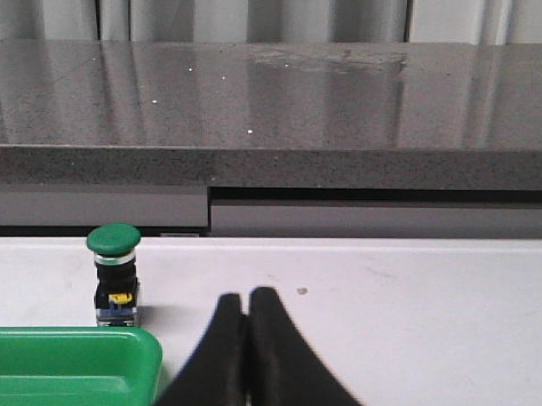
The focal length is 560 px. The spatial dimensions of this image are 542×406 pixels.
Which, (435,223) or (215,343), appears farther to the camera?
(435,223)

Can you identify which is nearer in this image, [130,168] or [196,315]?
[196,315]

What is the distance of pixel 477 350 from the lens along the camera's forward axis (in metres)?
0.426

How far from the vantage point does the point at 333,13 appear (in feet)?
3.529

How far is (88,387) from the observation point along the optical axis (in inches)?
14.74

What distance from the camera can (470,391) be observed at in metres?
0.388

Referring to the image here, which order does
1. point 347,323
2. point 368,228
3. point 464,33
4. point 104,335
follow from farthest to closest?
1. point 464,33
2. point 368,228
3. point 347,323
4. point 104,335

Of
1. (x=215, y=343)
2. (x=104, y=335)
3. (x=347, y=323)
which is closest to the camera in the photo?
(x=215, y=343)

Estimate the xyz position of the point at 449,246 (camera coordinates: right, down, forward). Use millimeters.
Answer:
(174, 42, 562)

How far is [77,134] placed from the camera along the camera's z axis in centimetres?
54.4

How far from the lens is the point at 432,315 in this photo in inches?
18.19

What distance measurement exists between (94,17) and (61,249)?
685mm

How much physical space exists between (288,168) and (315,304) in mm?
131

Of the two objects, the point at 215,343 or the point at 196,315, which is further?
the point at 196,315

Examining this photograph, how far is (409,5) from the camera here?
3.553 ft

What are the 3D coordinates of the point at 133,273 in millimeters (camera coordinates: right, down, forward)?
(-101, 52, 409)

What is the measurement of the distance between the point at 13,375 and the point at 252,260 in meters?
0.223

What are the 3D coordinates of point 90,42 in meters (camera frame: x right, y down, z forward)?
(-0.336, -0.299, 1.029)

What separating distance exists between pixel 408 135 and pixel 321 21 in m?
0.596

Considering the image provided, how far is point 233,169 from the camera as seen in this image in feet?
1.722

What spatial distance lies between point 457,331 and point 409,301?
1.79 inches

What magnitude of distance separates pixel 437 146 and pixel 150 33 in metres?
0.726

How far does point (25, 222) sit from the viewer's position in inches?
22.03
